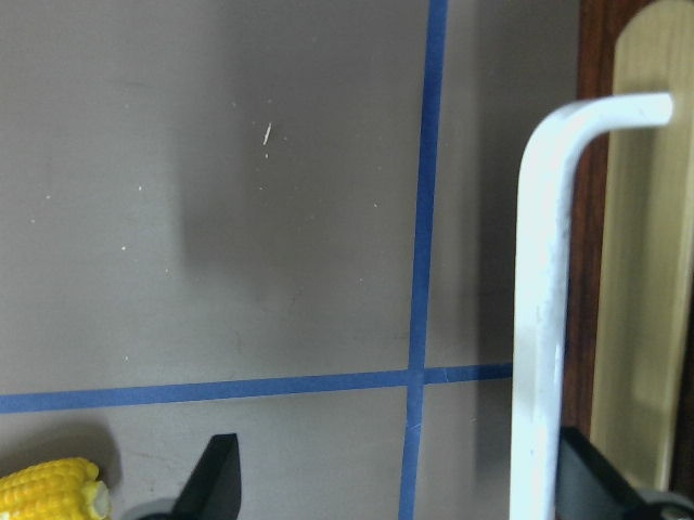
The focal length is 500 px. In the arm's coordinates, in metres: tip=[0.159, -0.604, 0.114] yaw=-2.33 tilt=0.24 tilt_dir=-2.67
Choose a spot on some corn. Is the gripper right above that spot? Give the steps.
Corn: pixel (56, 490)
Going straight down, the gripper lands at: (324, 327)
Error right in the picture ≈ -0.130 m
Error up in the picture ≈ -0.055 m
Picture right, in the arm's axes = (cos(yaw), sin(yaw)) = (cos(-2.33), sin(-2.33)) = (-0.688, -0.725)
Picture up, in the arm's axes = (-sin(yaw), cos(yaw)) = (0.725, -0.688)
Move = error right · picture right + error up · picture up = -0.130 · (-0.688, -0.725) + (-0.055) · (0.725, -0.688) = (0.050, 0.132) m
New position = tip + move = (0.159, -0.604) + (0.050, 0.132) = (0.209, -0.472) m
Length of the move = √(0.050² + 0.132²) = 0.141 m
Lined up (within 0.02 m)? 0.141 ≥ 0.02, so no
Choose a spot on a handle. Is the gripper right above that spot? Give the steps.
Handle: pixel (557, 141)
Going straight down, the gripper lands at: (324, 327)
Error right in the picture ≈ 0.045 m
Error up in the picture ≈ 0.092 m
Picture right, in the arm's axes = (cos(yaw), sin(yaw)) = (cos(-2.33), sin(-2.33)) = (-0.688, -0.725)
Picture up, in the arm's axes = (-sin(yaw), cos(yaw)) = (0.725, -0.688)
Move = error right · picture right + error up · picture up = 0.045 · (-0.688, -0.725) + 0.092 · (0.725, -0.688) = (0.036, -0.096) m
New position = tip + move = (0.159, -0.604) + (0.036, -0.096) = (0.195, -0.700) m
Length of the move = √(0.036² + (-0.096)²) = 0.103 m
Lined up (within 0.02 m)? 0.103 ≥ 0.02, so no
